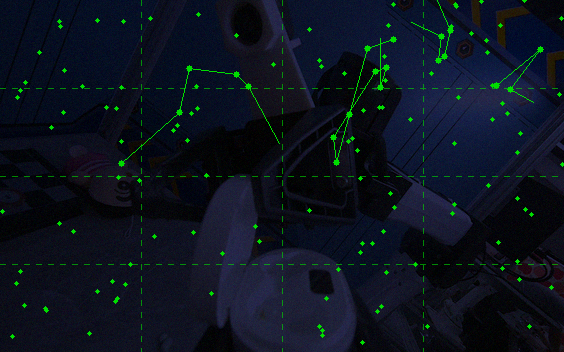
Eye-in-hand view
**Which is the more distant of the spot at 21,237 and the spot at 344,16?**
the spot at 344,16

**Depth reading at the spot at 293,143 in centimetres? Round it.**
around 10 centimetres

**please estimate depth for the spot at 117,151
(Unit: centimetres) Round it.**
around 73 centimetres

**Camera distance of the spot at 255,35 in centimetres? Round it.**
around 14 centimetres

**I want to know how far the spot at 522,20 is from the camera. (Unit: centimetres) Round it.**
around 55 centimetres

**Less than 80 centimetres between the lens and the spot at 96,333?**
yes

